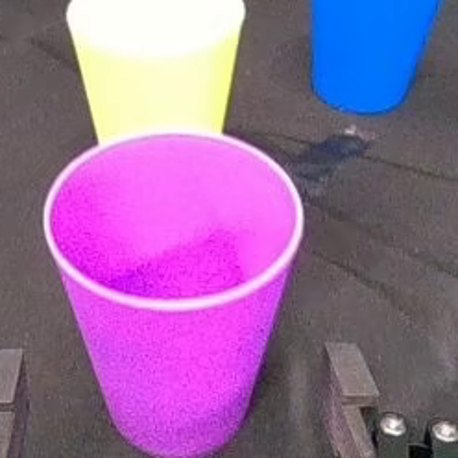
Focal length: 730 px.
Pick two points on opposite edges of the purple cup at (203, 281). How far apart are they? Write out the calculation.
Physical span ≈ 5.6 cm
Edge pixels: (79, 326), (298, 247)
Span in the image = √((298 − 79)² + (326 − 247)²) = 233 px
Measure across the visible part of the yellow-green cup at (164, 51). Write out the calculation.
Physical span ≈ 5.6 cm
Edge pixels: (77, 59), (237, 46)
Span in the image = √((237 − 77)² + (59 − 46)²) = 161 px
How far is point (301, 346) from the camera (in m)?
0.243
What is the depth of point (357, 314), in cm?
25.2
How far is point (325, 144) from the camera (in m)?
0.326
